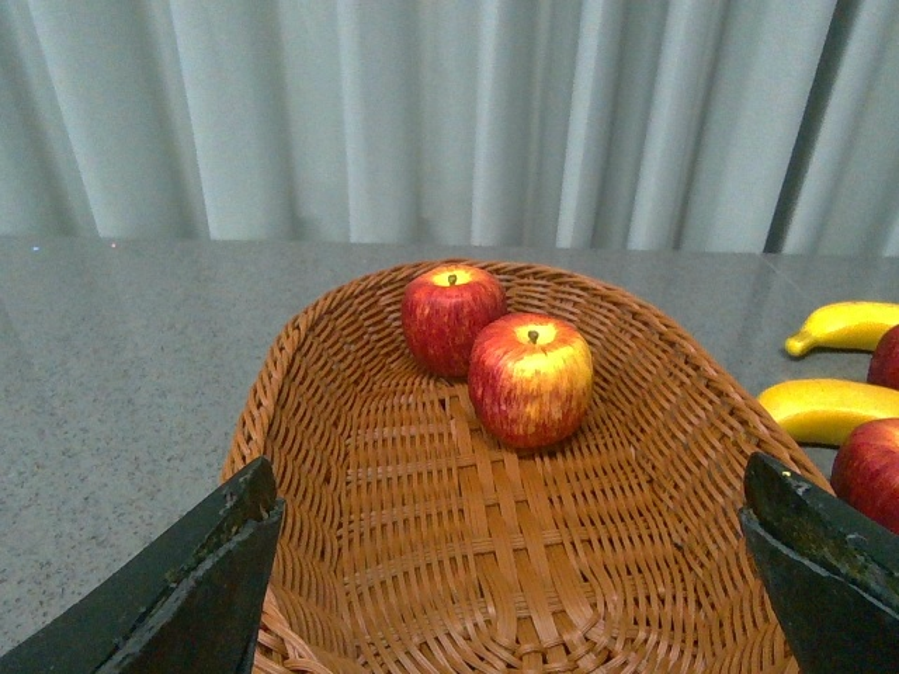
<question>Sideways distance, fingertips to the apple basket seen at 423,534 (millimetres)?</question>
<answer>Left 21 millimetres.</answer>
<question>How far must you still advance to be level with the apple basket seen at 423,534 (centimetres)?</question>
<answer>10.8 centimetres.</answer>
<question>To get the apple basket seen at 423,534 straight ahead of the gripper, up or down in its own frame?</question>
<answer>Down.</answer>
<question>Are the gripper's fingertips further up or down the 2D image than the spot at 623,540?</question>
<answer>Up.</answer>
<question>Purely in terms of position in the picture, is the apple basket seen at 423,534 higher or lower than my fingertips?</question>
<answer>Lower.</answer>
